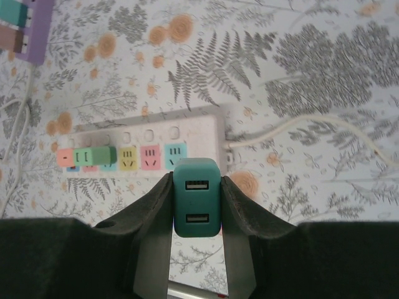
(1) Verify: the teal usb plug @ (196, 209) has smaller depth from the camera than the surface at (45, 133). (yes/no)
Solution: Yes
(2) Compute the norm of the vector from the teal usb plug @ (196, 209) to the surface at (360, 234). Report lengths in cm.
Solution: 10.1cm
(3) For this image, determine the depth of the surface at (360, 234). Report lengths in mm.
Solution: 34mm
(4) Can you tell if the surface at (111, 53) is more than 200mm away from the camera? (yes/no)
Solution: Yes
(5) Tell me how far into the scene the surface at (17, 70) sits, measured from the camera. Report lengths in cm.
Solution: 54.1cm
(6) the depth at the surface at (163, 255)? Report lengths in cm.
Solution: 8.8cm
